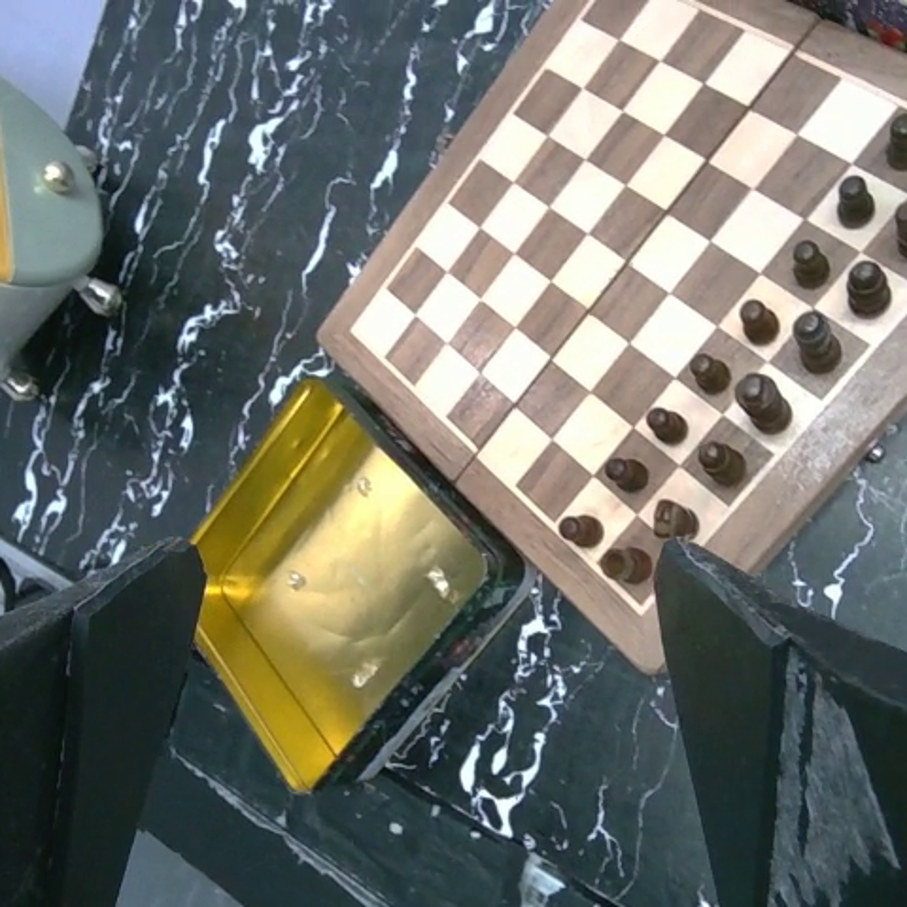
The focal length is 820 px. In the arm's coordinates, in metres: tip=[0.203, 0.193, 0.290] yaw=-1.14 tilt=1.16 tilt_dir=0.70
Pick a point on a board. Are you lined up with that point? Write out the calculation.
Board: at (567, 273)
Going straight down, the gripper lands at: (750, 605)
Gap right in the image ≈ -0.072 m
Gap up in the image ≈ 0.171 m
Image right, in the arm's axes = (cos(yaw), sin(yaw)) = (cos(-1.14), sin(-1.14)) = (0.418, -0.909)
Image up, in the arm's axes = (-sin(yaw), cos(yaw)) = (0.909, 0.418)
Move = gap right × image right + gap up × image up = -0.072 × (0.418, -0.909) + 0.171 × (0.909, 0.418) = (0.125, 0.137) m
Goal = tip + move = (0.203, 0.193) + (0.125, 0.137) = (0.328, 0.330) m
Length of the move = √(0.125² + 0.137²) = 0.185 m
Lined up (within 0.02 m)? 0.185 ≥ 0.02, so no
